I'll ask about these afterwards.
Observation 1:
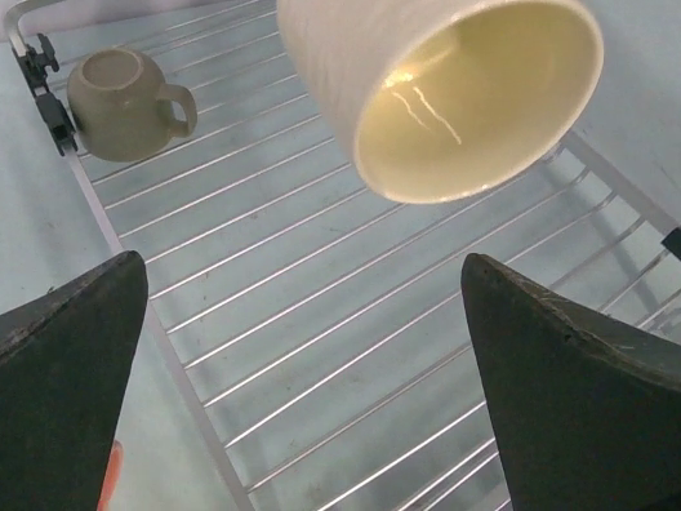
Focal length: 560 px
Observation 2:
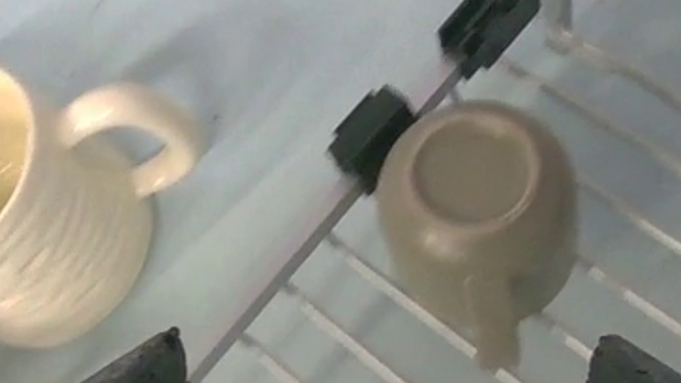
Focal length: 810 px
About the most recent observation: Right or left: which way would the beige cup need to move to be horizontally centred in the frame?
left
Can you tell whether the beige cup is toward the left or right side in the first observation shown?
left
